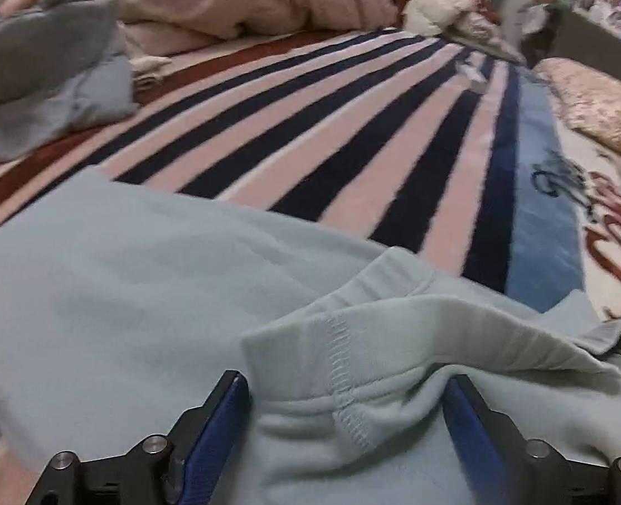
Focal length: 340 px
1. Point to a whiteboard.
I can't answer that: there isn't a whiteboard in the photo.
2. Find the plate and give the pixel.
No plate in view, so I can't say.
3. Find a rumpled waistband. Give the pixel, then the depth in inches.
462,332, 4.3 inches
